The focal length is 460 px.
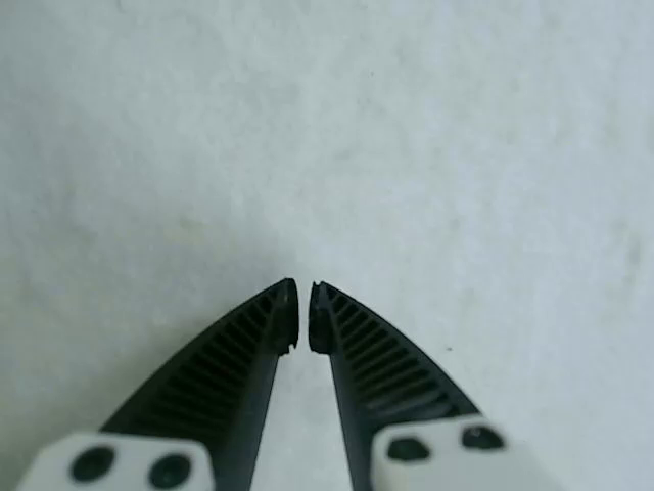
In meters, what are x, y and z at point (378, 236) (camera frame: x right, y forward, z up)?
(0.021, 0.168, 0.001)

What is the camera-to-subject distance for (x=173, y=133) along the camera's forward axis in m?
0.15

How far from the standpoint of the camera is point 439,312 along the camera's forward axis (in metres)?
0.18

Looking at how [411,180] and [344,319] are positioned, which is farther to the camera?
[411,180]

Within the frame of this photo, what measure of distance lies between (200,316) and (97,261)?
1.41 inches

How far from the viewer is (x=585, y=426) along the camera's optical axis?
0.20m

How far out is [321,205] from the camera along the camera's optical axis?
0.535ft

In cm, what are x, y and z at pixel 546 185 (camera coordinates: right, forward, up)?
(8.9, 18.5, 2.1)

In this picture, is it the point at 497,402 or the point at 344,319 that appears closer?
the point at 344,319

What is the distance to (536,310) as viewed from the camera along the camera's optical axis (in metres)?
0.19

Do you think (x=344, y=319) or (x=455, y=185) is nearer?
(x=344, y=319)

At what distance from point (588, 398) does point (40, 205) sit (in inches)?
8.60

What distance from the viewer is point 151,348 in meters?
0.15

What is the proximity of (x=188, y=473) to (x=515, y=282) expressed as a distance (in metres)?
0.15

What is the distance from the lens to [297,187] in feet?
0.53

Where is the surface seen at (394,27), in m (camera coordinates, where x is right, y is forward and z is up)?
(0.027, 0.173, 0.078)

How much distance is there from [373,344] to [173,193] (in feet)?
0.27

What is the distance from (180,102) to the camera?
15.1 centimetres

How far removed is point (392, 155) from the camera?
0.17 m

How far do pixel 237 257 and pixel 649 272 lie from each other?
6.98 inches

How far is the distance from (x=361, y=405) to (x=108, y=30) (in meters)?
0.14
